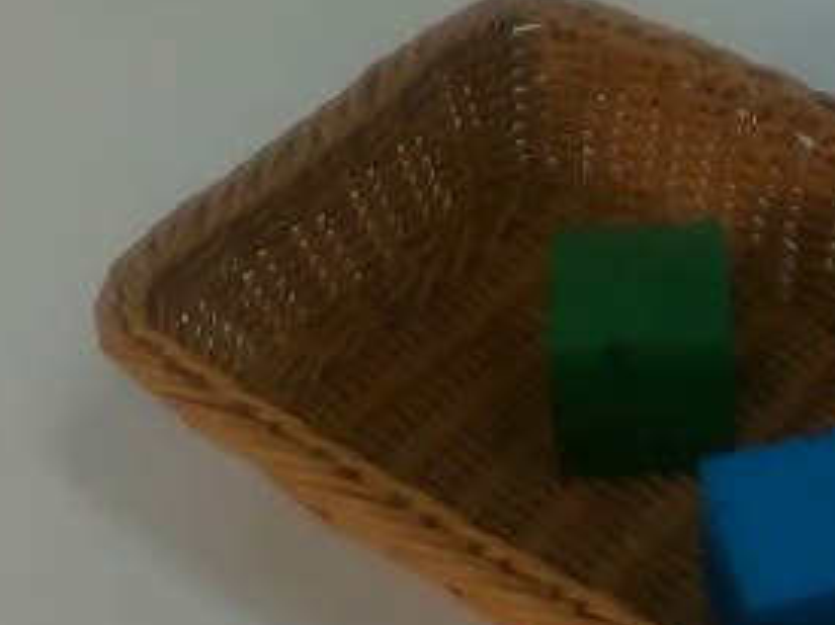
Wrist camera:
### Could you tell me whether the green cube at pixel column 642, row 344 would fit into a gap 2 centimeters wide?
No

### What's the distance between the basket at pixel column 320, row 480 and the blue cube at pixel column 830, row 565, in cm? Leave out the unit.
12.6

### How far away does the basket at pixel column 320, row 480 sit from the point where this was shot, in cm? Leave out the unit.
45.5

